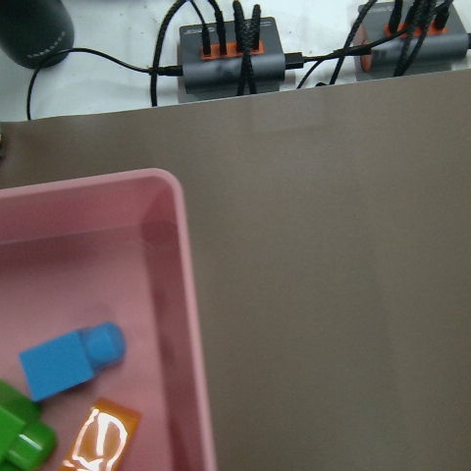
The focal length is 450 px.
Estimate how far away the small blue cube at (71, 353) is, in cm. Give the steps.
Real size ≈ 3.1 cm
Edges: (64, 334), (83, 381)
Size in the image = √((83 − 64)² + (381 − 334)²) = 51 px
Distance from the camera = focal length × real size ÷ size in the image = 450 × 3.1 ÷ 51 = 27.4 cm
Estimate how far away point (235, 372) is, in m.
0.312
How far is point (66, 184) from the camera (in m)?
0.220
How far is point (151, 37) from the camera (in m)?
0.450
